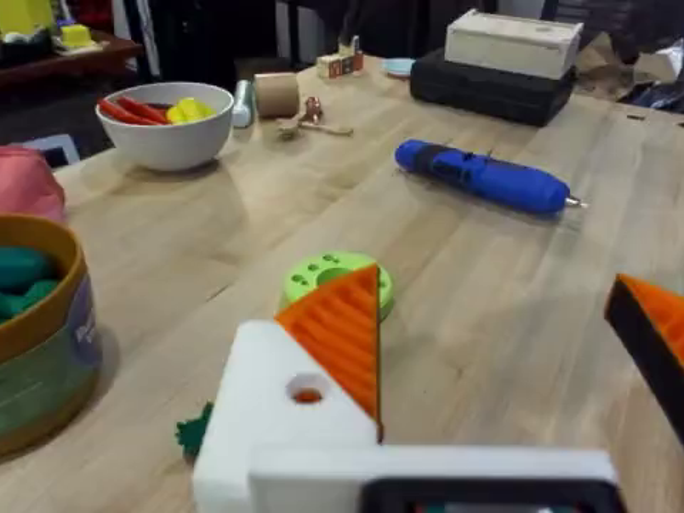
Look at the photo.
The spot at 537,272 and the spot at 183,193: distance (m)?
Around 0.385 metres
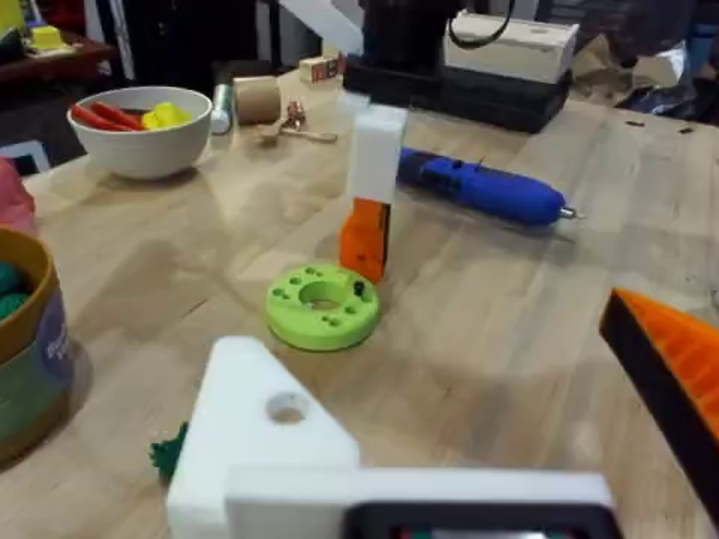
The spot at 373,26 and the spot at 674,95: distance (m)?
Around 1.362 metres
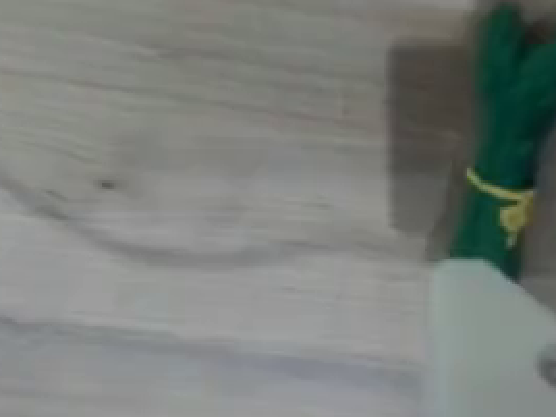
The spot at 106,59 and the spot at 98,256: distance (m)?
Around 0.069 metres
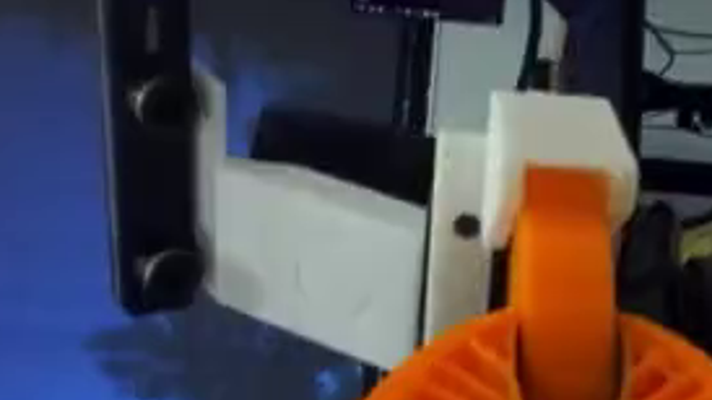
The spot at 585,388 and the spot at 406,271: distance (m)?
Around 0.137 metres
